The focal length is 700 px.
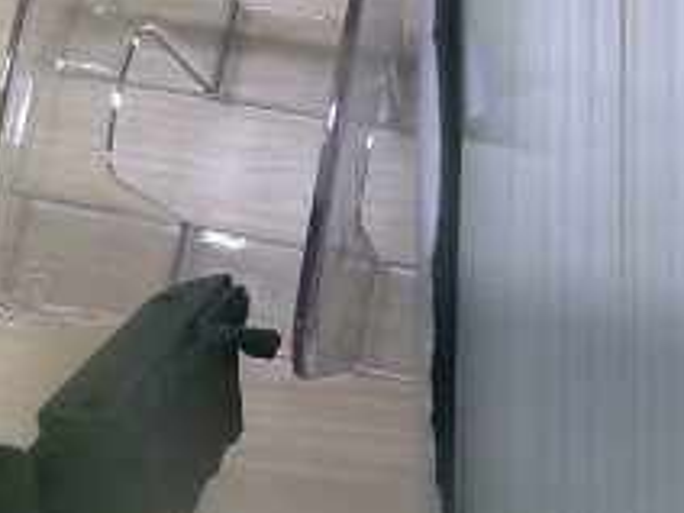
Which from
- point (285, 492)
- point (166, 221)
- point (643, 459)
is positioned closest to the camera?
point (643, 459)

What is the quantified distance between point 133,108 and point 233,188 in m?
0.057

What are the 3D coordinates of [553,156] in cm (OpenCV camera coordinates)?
(2.2, -1.1, 7.2)

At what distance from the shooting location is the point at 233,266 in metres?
0.295

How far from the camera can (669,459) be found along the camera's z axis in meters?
0.069

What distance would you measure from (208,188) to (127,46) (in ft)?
0.238

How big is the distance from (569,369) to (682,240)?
0.018 m

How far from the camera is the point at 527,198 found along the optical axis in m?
0.073

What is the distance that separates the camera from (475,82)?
0.074m

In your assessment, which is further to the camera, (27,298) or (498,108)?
(27,298)

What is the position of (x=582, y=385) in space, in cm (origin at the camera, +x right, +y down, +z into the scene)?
(2.5, 1.4, 7.1)

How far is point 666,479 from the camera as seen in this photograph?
6.9 cm

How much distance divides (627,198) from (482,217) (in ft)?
0.050

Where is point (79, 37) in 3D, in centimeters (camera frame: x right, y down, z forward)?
(-11.2, -9.5, 31.7)

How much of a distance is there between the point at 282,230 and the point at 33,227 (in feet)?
0.350

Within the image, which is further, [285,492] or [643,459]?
[285,492]

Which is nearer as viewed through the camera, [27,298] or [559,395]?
[559,395]

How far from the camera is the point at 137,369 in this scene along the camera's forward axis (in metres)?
0.078

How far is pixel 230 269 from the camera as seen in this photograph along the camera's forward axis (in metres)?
0.295

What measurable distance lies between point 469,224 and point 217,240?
0.762 feet

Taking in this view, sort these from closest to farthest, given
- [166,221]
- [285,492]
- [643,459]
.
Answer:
[643,459], [285,492], [166,221]

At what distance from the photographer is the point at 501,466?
0.073 meters

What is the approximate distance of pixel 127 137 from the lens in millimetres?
309
